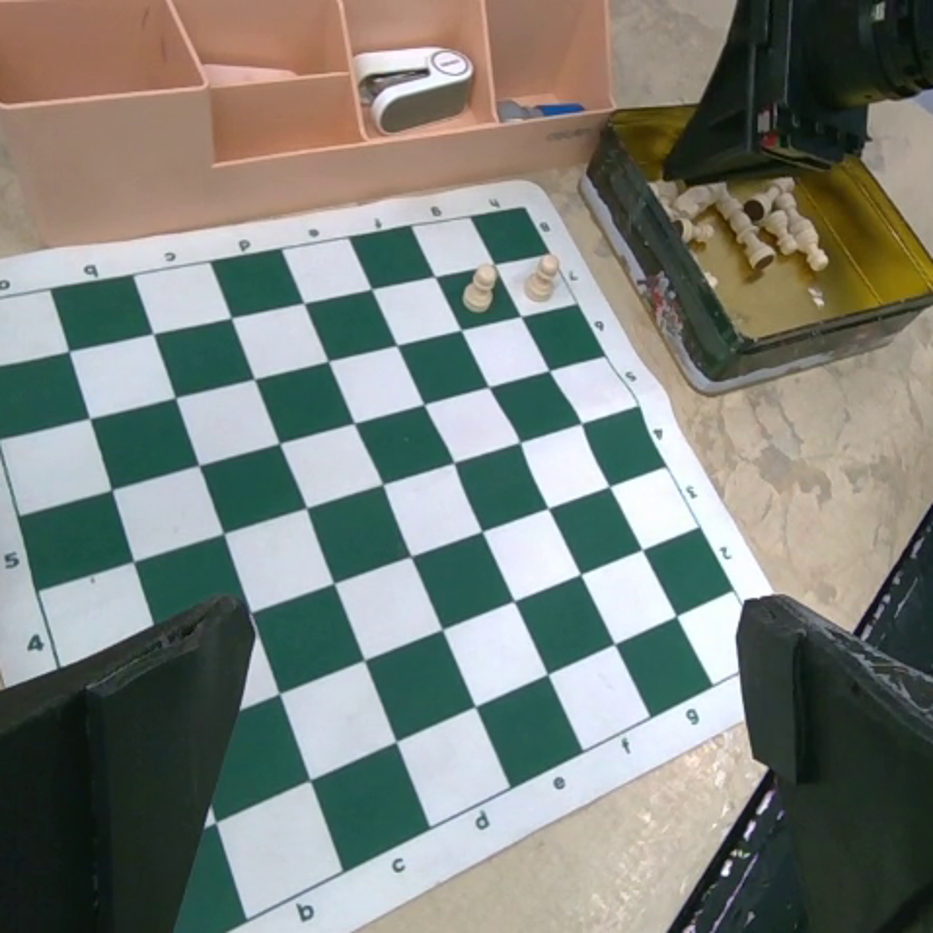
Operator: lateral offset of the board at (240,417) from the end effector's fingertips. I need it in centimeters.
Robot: My estimate is 14 centimeters left.
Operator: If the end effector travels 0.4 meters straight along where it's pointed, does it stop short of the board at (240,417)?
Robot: No.
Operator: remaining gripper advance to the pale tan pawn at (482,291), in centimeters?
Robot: The pale tan pawn at (482,291): 30 centimeters.
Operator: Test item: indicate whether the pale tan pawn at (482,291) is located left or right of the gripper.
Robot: My answer: left.
